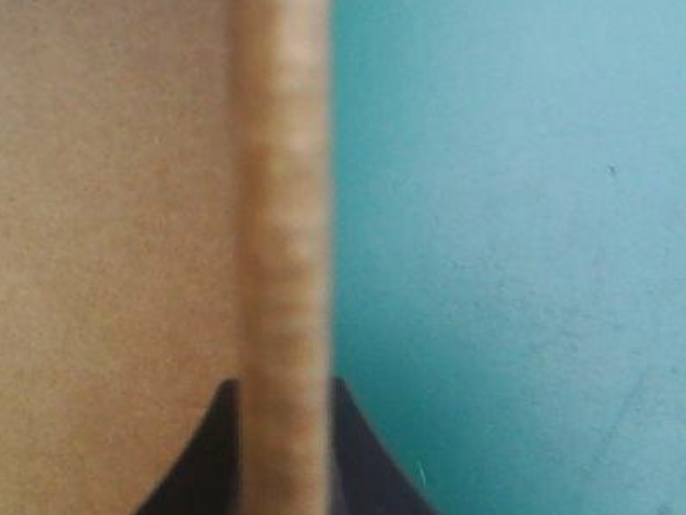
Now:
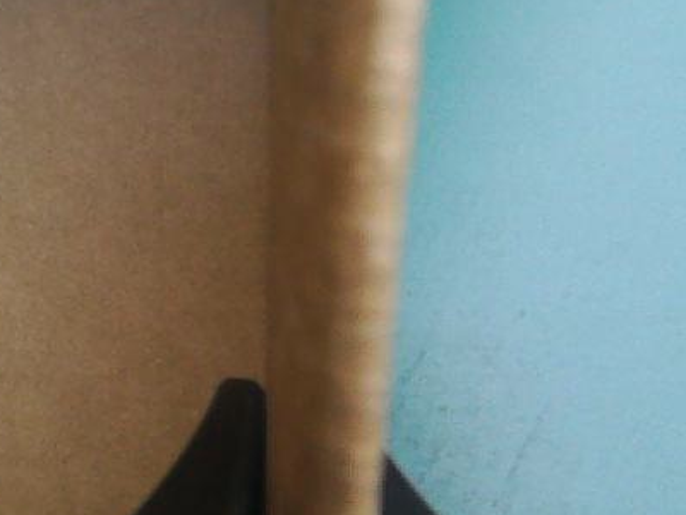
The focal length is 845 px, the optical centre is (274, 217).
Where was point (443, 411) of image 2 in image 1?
hidden
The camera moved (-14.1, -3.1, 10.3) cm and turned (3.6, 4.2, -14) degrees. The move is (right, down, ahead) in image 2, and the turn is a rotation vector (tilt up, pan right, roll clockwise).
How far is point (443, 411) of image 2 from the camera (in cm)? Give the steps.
Match in image 1: hidden, so can't triangulate
Depth ≈ 30.9 cm
